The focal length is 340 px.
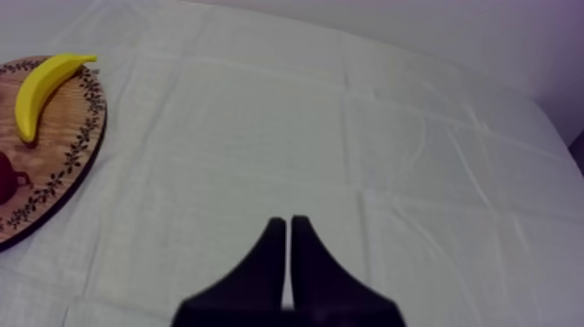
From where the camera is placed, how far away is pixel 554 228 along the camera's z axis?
15.38 inches

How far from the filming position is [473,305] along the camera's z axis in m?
0.287

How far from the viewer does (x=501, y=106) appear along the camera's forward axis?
0.579 m

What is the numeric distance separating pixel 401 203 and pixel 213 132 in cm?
22.0

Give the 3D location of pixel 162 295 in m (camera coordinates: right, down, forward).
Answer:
(-0.109, 0.102, 0.234)

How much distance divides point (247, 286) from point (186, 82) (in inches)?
15.54

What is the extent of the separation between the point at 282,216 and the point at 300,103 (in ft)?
0.576

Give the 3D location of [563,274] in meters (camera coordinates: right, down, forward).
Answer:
(0.350, 0.147, 0.335)

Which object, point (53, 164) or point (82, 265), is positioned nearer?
point (82, 265)

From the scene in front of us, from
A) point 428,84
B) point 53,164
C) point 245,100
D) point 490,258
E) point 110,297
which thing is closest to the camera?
point 110,297

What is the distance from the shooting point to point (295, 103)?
0.428m

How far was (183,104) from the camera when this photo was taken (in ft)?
1.260

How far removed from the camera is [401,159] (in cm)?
40.4

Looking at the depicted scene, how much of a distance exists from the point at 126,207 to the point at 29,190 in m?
0.111

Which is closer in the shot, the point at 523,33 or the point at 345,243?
the point at 345,243

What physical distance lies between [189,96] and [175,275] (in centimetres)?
22.8

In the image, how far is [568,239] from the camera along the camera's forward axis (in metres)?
0.381

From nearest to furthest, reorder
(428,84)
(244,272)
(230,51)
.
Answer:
(244,272)
(230,51)
(428,84)

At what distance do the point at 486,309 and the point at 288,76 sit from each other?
389 millimetres

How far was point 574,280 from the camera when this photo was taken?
12.98 inches

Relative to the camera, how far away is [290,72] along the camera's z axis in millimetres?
473

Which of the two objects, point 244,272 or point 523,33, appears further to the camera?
point 523,33

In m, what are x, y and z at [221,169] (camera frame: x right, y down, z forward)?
(-0.081, 0.004, 0.333)
